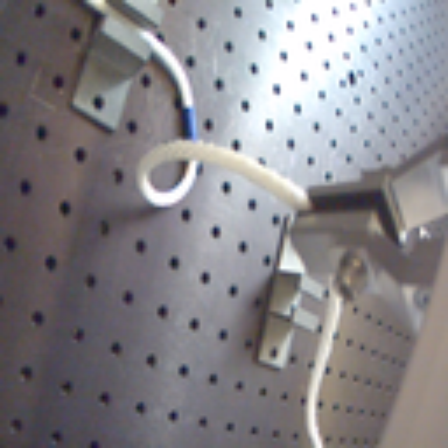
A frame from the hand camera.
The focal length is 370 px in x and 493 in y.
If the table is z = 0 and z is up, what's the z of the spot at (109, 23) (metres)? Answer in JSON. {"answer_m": 0.027}
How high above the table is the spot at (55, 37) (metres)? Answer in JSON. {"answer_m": 0.000}
